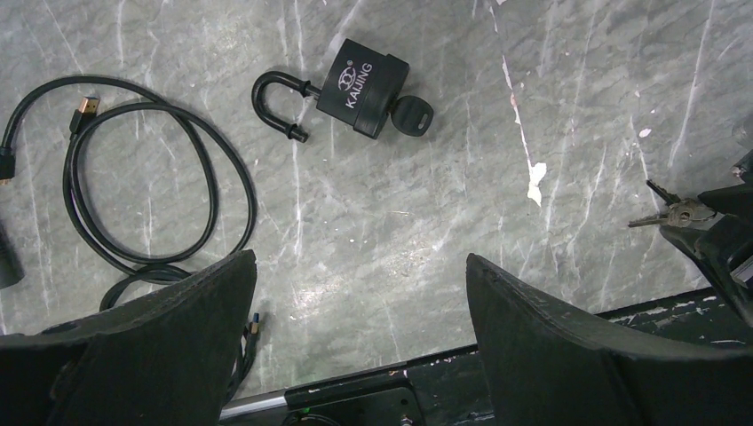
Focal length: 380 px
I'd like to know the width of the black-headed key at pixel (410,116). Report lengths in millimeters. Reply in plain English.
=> Width-wise, the black-headed key at pixel (410,116) comes in at 29mm.
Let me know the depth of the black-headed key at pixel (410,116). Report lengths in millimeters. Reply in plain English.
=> The black-headed key at pixel (410,116) has a depth from the camera of 269mm.
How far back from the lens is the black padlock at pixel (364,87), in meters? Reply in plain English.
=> The depth of the black padlock at pixel (364,87) is 0.261m.
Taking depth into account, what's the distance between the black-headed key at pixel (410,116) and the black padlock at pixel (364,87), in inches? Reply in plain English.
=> The Euclidean distance from the black-headed key at pixel (410,116) to the black padlock at pixel (364,87) measures 1.5in.
